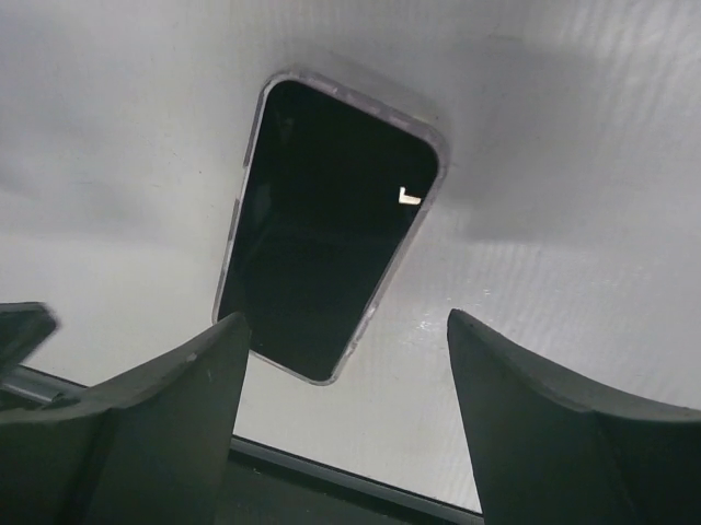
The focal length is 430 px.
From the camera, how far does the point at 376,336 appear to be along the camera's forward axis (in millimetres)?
214

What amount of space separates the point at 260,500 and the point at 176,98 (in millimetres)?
307

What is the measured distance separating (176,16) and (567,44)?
0.452 feet

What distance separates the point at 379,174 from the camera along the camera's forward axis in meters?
0.158

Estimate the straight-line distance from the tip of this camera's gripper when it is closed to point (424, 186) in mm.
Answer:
55

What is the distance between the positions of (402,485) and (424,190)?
20.9cm

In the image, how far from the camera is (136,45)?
171 mm

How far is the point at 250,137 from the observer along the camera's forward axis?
6.87 inches

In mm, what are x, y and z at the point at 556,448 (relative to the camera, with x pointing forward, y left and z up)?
(70, -34, -30)

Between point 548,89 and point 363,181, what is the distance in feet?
0.225

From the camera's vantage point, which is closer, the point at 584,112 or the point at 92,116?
the point at 584,112

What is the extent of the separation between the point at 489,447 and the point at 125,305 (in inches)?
9.42

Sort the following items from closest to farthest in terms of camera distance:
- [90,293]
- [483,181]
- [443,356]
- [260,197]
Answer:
[483,181] < [260,197] < [443,356] < [90,293]

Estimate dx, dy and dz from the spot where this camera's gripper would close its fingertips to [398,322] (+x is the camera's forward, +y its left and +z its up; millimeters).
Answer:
(56, -24, -8)

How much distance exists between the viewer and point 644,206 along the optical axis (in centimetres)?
14.5

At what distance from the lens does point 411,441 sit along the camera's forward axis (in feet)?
0.821

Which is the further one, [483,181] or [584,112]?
[483,181]

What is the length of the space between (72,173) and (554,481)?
24.8 cm

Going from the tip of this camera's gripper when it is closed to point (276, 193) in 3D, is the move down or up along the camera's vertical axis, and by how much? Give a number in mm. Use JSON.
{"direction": "up", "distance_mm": 49}

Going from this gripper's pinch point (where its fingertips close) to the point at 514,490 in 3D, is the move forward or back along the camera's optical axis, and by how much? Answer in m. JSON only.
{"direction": "back", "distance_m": 0.061}

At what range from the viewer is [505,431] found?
94 mm

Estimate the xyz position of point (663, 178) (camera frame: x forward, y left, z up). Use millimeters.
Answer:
(139, -102, 29)

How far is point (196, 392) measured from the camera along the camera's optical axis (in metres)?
0.099

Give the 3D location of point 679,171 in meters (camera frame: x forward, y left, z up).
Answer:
(0.136, -0.105, 0.031)

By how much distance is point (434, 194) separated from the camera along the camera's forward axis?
16.0 centimetres

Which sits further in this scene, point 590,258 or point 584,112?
point 590,258

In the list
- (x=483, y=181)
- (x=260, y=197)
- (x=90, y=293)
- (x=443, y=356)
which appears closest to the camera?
(x=483, y=181)
